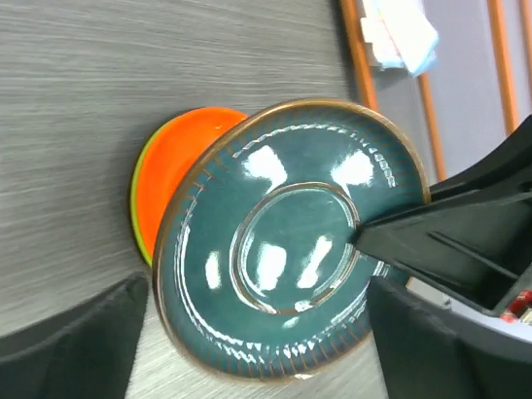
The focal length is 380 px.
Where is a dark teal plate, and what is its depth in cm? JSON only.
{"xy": [261, 276], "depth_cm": 18.3}
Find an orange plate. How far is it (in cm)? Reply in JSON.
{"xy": [178, 143], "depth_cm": 26.9}
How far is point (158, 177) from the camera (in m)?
0.257
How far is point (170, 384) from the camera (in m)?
0.284
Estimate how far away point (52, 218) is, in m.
0.234
